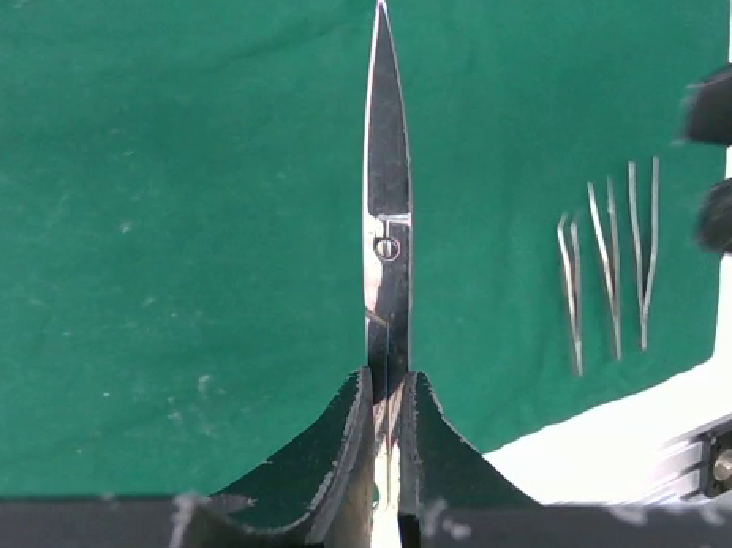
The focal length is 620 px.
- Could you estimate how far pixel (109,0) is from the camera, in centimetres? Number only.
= 27.6
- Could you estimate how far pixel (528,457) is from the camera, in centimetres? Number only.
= 43.1
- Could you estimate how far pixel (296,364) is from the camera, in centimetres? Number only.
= 34.6
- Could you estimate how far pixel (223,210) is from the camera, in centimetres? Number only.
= 31.3
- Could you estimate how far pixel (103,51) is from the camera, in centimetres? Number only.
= 27.9
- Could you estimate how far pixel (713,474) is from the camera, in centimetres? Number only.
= 51.2
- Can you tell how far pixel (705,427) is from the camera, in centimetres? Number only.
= 49.9
